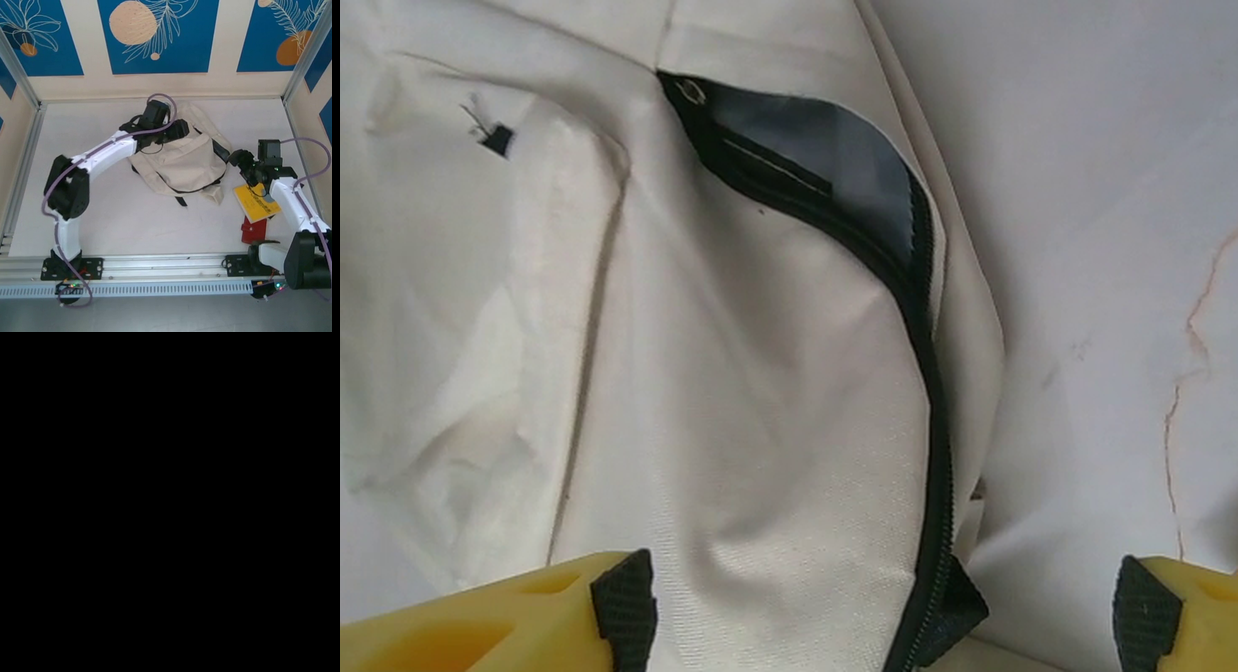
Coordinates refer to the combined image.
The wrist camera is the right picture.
<question>How far should the end effector advance along its axis to be level with the black zipper at x=940, y=453? [cm] Digits only.</question>
<answer>7.5</answer>
<question>Lateral offset, tool tip to the black zipper at x=940, y=453? [cm] Digits only. Positive means right.</question>
<answer>1.5</answer>
